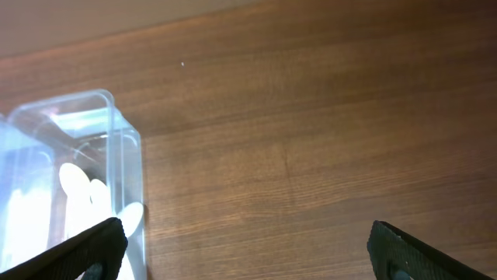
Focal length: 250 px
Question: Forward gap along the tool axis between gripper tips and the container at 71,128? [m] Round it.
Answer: 0.26

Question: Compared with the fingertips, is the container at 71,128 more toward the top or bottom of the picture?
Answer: top

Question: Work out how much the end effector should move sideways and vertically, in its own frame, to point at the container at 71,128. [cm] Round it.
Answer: left: 26 / down: 7

